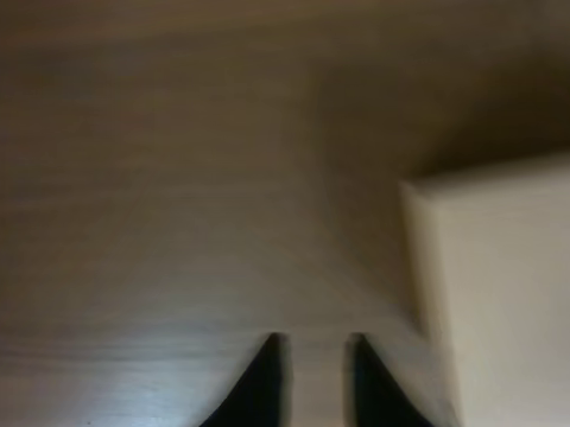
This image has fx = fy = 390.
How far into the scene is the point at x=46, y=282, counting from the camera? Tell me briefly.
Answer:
Close to 35.7 cm.
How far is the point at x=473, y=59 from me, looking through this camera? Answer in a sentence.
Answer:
That's 26.5 cm.
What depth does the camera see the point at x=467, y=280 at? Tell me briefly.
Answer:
Around 19.0 cm.
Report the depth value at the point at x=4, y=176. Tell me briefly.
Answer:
Around 35.1 cm.
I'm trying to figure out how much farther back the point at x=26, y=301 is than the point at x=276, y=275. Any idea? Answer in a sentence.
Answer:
It's 4.8 cm deeper.
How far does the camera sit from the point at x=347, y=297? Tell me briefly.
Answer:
Looks like 30.6 cm.
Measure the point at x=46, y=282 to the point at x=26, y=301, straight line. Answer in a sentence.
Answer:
My estimate is 2.8 cm.
